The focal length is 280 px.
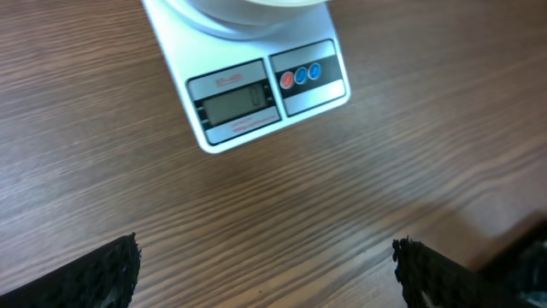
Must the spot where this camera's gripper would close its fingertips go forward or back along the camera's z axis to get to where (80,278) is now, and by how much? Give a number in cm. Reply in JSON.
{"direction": "back", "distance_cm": 3.0}

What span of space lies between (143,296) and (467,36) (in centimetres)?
45.9

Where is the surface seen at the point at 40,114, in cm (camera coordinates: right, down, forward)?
(-17.0, -3.0, 19.9)

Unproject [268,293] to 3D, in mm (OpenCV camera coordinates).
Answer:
(-5, 129, 257)

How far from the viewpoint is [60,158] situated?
0.666ft

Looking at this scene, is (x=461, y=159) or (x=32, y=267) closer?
(x=32, y=267)

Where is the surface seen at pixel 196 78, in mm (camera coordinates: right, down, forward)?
(-60, -59, 215)

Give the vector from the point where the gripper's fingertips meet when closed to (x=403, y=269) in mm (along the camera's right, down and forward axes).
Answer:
(47, 7, 3)

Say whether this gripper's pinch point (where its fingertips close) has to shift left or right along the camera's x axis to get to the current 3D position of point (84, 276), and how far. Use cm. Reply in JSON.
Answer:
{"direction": "left", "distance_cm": 4.5}

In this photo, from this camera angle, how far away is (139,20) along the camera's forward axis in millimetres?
222

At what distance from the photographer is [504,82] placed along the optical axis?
372 millimetres

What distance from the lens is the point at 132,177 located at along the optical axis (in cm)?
21.9

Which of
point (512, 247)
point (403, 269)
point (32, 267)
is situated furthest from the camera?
point (512, 247)

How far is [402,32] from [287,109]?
0.587ft

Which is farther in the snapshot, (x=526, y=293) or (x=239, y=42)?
(x=526, y=293)

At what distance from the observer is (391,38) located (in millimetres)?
307

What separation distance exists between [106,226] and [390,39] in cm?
33.1

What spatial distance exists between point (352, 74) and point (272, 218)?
0.17 m

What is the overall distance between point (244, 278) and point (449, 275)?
0.21 meters

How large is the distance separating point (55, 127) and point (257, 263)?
0.641 ft

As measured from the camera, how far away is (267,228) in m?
0.26

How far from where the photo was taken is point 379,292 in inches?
11.80

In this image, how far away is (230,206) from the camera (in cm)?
24.5

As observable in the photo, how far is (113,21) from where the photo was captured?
0.707 feet

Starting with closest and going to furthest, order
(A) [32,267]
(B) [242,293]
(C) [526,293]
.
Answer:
(A) [32,267] < (B) [242,293] < (C) [526,293]

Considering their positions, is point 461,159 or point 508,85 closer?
point 461,159

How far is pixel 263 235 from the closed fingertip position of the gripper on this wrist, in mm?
166
